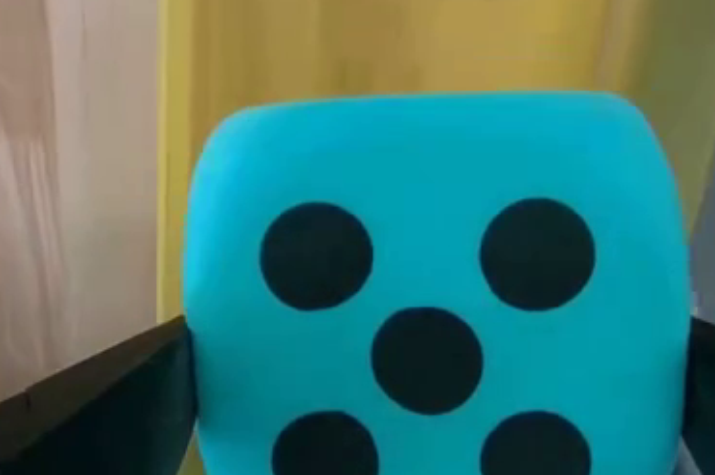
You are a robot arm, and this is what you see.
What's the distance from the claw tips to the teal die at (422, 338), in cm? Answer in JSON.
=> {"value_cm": 1.7}
